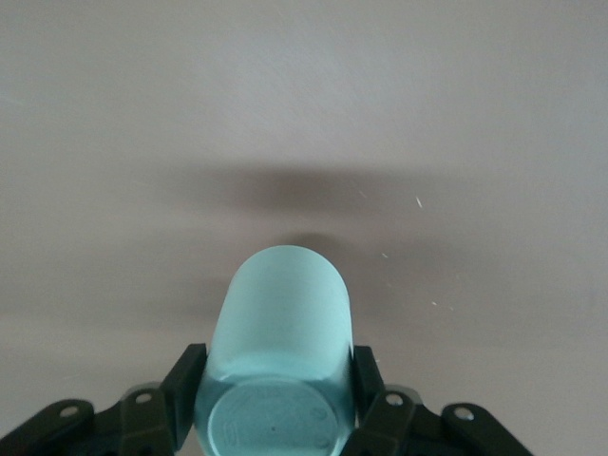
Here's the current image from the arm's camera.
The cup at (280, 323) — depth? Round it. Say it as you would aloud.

fourteen centimetres

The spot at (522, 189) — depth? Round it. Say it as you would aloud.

twenty-five centimetres

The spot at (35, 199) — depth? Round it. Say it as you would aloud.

twenty-six centimetres

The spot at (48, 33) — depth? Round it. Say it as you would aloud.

twenty-three centimetres

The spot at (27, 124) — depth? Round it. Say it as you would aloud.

twenty-four centimetres

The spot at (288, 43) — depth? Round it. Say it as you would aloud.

twenty-three centimetres

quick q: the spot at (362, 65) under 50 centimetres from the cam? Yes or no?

yes

